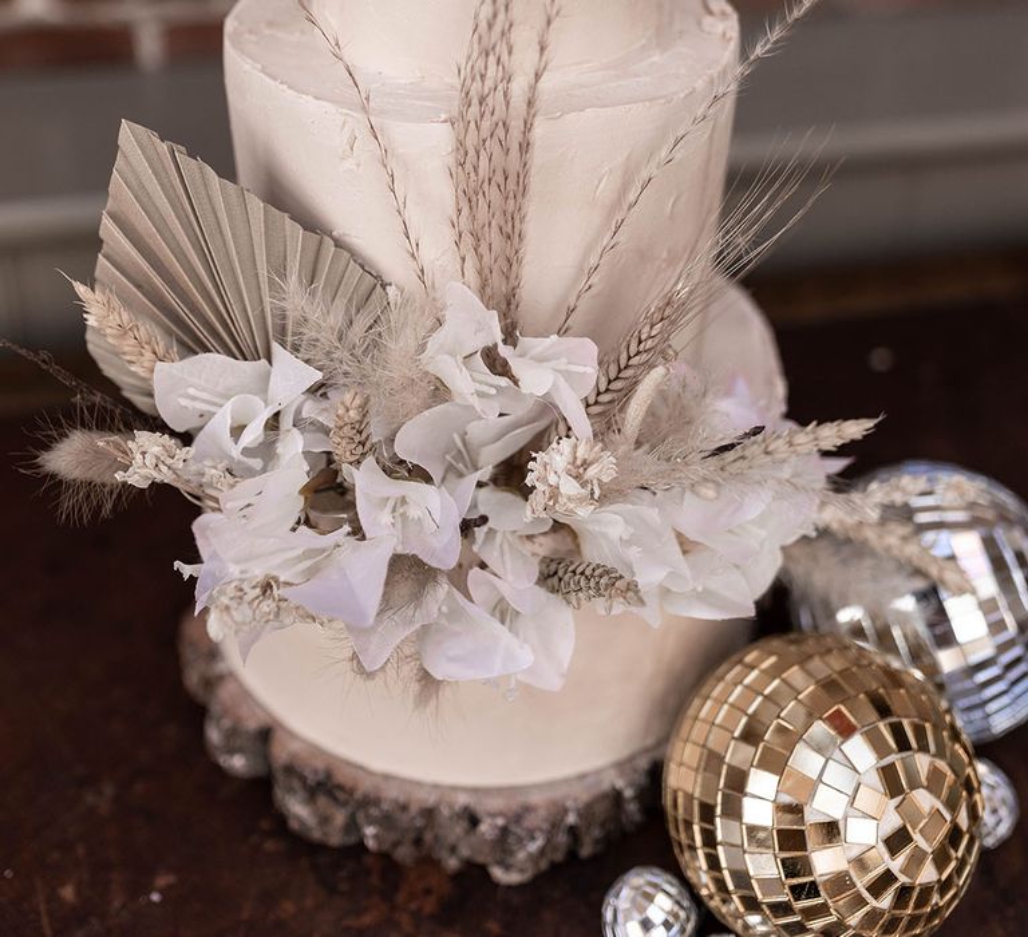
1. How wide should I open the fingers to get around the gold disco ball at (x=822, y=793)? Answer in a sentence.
Side to side, the width of the gold disco ball at (x=822, y=793) is about 12.0 cm.
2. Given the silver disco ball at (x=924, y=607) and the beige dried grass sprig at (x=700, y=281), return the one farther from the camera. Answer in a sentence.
Of the silver disco ball at (x=924, y=607) and the beige dried grass sprig at (x=700, y=281), the one sitting further away is the silver disco ball.
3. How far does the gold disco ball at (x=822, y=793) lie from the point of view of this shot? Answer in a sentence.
The range from the camera to the gold disco ball at (x=822, y=793) is 68.8 cm.
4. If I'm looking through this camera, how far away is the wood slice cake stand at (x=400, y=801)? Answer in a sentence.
As far as I can tell, the wood slice cake stand at (x=400, y=801) is 76.8 cm from the camera.
